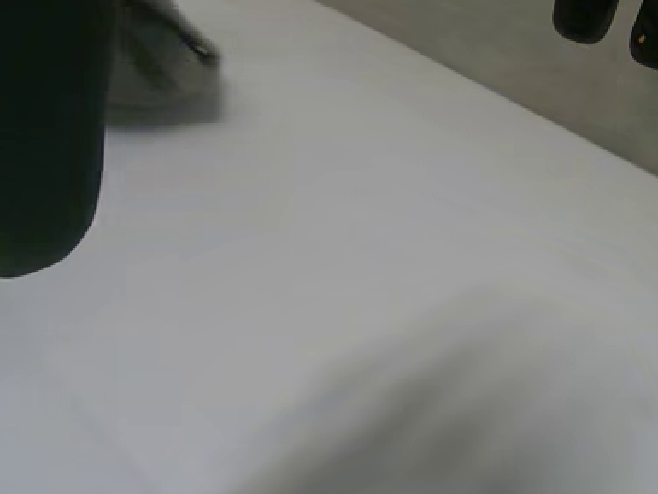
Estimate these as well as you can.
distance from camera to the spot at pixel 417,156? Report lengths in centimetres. I'd say 49.6 centimetres.
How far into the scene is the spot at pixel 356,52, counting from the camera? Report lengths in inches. Approximately 27.3 inches.
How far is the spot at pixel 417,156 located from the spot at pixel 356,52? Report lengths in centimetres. 24.4 centimetres
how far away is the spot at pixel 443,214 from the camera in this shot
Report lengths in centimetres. Its depth is about 42.5 centimetres.
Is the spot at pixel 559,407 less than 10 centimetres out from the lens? Nope.
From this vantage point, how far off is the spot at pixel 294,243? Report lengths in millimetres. Roughly 361 millimetres from the viewpoint.
